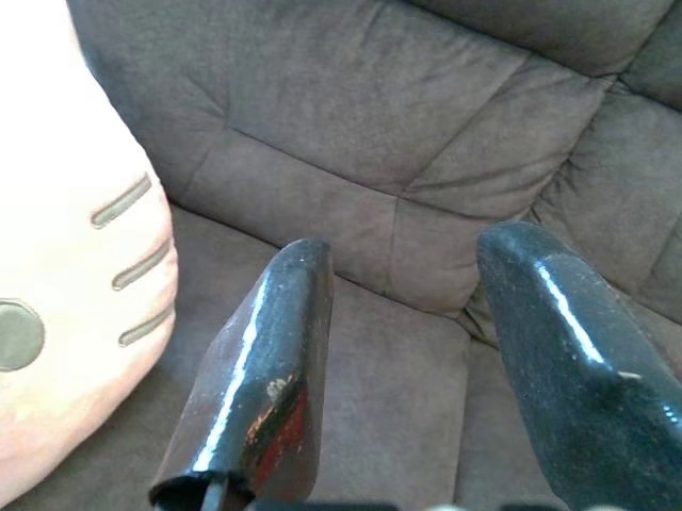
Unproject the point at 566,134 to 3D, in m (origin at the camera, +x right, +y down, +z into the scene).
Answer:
(0.247, -0.121, 0.459)

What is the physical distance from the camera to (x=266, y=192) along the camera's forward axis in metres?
0.509

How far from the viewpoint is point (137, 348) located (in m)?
0.310

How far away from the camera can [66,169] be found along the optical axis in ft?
0.855

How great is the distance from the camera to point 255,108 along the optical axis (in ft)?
1.565

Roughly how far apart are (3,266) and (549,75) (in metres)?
0.493

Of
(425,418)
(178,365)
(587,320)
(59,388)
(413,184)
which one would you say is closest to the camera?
(587,320)

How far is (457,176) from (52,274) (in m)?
0.392

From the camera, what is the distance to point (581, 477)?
0.201 ft

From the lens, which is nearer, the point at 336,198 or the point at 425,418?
the point at 425,418

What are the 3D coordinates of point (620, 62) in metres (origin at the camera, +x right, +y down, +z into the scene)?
(0.288, -0.187, 0.431)

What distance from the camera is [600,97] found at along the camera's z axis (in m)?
0.449

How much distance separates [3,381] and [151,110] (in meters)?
0.352

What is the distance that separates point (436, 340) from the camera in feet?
1.722

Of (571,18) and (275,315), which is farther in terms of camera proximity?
(571,18)

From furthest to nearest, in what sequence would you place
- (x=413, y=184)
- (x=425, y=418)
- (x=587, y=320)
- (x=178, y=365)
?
(x=413, y=184)
(x=425, y=418)
(x=178, y=365)
(x=587, y=320)

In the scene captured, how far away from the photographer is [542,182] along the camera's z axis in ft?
1.570

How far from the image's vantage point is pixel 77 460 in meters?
0.317

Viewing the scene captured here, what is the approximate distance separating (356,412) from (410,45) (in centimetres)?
37.5

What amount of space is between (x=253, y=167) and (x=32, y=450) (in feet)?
1.112

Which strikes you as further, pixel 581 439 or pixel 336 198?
pixel 336 198

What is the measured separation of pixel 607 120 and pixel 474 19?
180 millimetres

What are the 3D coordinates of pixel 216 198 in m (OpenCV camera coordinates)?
(-0.150, -0.059, 0.525)
